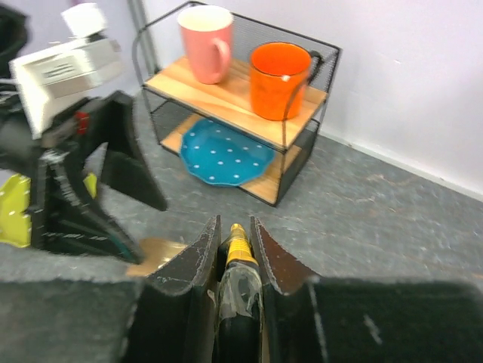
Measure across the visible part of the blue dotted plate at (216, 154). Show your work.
True span ≈ 18.4 cm
Edge pixels: (182, 137), (259, 175)
Span in the image = √((259 - 182)² + (175 - 137)²) = 86 px
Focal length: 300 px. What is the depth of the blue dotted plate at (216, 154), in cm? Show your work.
Depth = focal length × true span / span in the image = 300 × 18.4 / 86 = 64.2 cm
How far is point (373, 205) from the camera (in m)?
0.572
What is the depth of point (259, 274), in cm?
8.3
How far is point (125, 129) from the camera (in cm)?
27.3
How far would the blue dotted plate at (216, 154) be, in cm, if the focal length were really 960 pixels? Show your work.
Depth = focal length × true span / span in the image = 960 × 18.4 / 86 = 205.4 cm
